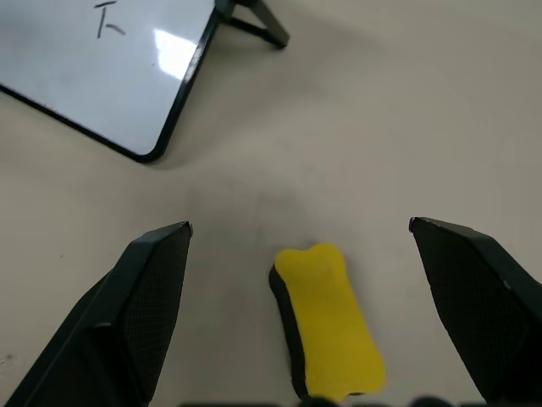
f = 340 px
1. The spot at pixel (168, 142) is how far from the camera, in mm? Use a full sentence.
The depth of the spot at pixel (168, 142) is 188 millimeters.
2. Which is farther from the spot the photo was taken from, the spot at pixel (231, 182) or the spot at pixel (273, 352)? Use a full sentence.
Given the spot at pixel (231, 182) and the spot at pixel (273, 352), the farther one from the lens is the spot at pixel (231, 182).
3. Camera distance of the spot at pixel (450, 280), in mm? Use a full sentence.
Relative to the camera, the spot at pixel (450, 280) sits at a depth of 81 millimeters.
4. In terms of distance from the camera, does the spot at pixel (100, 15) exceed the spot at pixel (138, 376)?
Yes.
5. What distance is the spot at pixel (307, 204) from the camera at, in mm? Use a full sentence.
Judging by eye, the spot at pixel (307, 204) is 199 millimeters from the camera.
